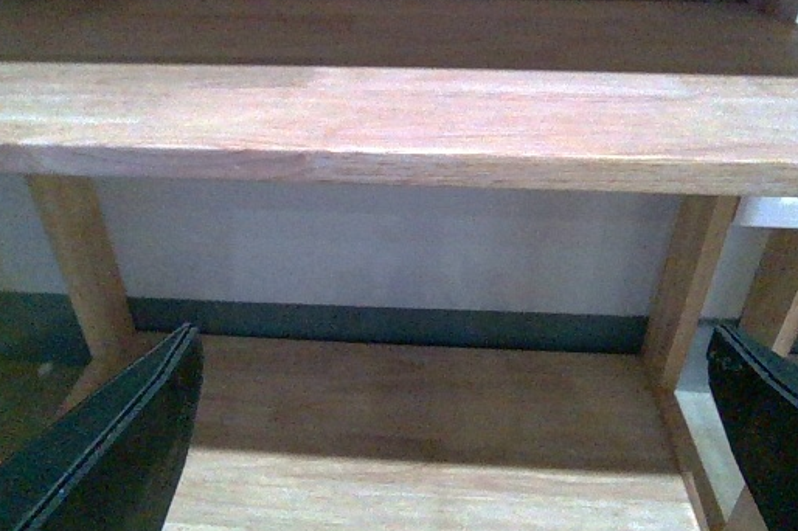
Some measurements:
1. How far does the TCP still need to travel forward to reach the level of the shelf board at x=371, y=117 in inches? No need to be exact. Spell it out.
Nine inches.
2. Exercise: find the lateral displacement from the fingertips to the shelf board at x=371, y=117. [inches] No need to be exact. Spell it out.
One inch to the left.
